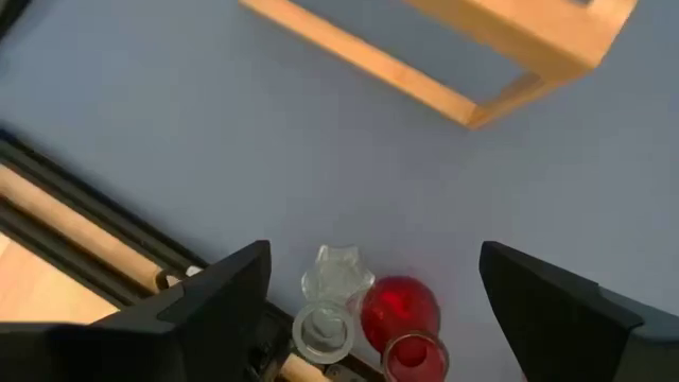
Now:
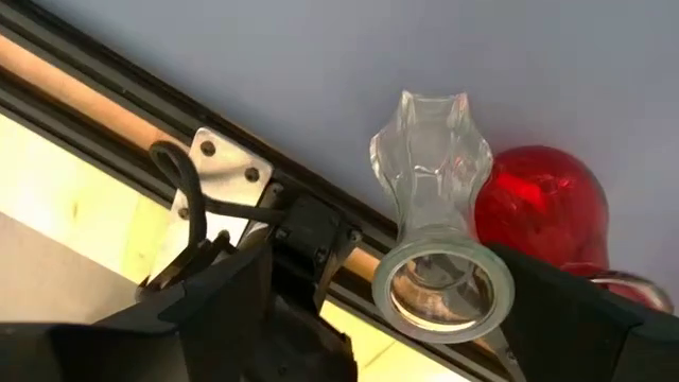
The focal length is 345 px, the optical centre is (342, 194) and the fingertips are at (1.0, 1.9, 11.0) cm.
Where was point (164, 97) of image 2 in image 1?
[169, 245]
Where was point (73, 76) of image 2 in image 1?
[105, 230]
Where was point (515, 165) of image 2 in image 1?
[390, 286]
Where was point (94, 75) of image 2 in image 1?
[121, 229]
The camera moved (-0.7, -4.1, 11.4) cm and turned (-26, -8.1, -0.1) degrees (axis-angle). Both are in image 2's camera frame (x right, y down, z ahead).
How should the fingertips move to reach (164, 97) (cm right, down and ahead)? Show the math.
Match in image 1: (169, 245)
Lens distortion: small
Corrected for the turn = (169, 245) rotated by (26, 8.1, 0.1) degrees = (222, 86)
Shift in x = 222 - 164 = 58 px
Pixels from centre = 222 - 342 = -120 px
Depth = (focal length × move right - pixels from centre × move ahead) / shift = (345 × (-0.7) - (-120) × 11.4) / 58 = (-241.5 - (-1368)) / 58 = 1126.5 / 58 = 19.4 cm
Right of the camera = (x - centre x) × depth / focal length = (164 - 342) × 19.4 / 345 = -10.0 cm
Down from the camera = (y - centre y) × depth / focal length = (97 - 194) × 19.4 / 345 = -5.5 cm
From the fingertips = (right, down, depth) - fingertips = (-10.0, -5.5, 19.4) - (1.0, 1.9, 11.0) = (-11.0, -7.4, 8.4) cm
Is that point where the fingertips would close? no
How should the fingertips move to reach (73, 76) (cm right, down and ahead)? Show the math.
Match in image 1: (105, 230)
Lens distortion: small
Corrected for the turn = (105, 230) rotated by (26, 8.1, 0.1) degrees = (161, 71)
Shift in x = 161 - 73 = 88 px
Pixels from centre = 161 - 342 = -181 px
Depth = (focal length × move right - pixels from centre × move ahead) / shift = (345 × (-0.7) - (-181) × 11.4) / 88 = (-241.5 - (-2063.4)) / 88 = 1821.9 / 88 = 20.7 cm
Right of the camera ≈ -16.4 cm
Down from the camera ≈ -7.2 cm
From the fingertips = (right, down, depth) - fingertips = (-16.4, -7.2, 20.7) - (1.0, 1.9, 11.0) = (-17.4, -9.1, 9.7) cm
Is that point where the fingertips would close? no
